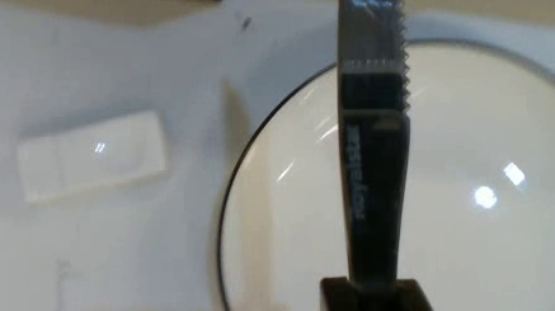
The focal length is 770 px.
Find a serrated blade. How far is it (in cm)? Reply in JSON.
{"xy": [372, 69], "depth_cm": 15.2}
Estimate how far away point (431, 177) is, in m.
0.370
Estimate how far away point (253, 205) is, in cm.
36.4
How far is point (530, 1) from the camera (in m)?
0.372
